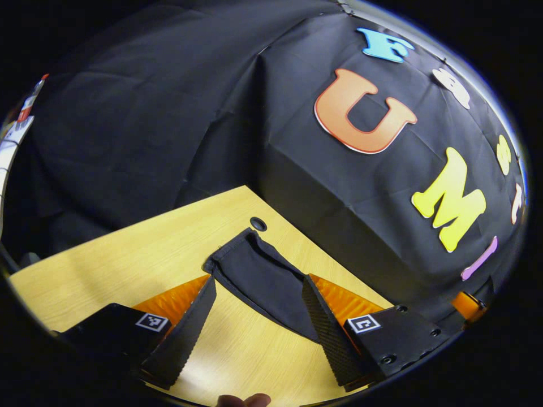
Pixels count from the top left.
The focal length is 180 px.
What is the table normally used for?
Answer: It gives a flat surface to put things on or work at.
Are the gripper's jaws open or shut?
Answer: The gripper's jaws are open.
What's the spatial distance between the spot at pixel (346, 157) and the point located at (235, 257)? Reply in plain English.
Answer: Going straight from the spot at pixel (346, 157) to the point located at (235, 257) covers 45.3 cm.
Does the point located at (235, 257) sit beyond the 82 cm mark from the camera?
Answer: No
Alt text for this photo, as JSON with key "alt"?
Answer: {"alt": "Fisheye view of a gripper's two jaws over dark fabric on a wooden table, with colourful letters on a black cloth backdrop"}
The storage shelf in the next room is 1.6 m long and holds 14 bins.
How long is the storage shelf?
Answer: 1.6 m
